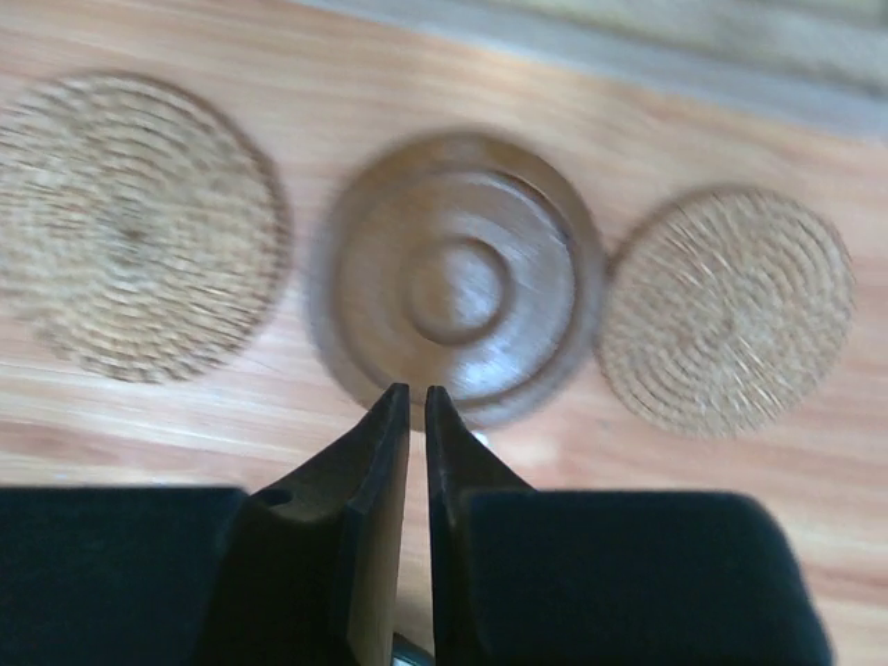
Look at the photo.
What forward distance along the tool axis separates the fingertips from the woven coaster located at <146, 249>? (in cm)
6.3 cm.
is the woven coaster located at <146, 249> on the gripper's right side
Nope.
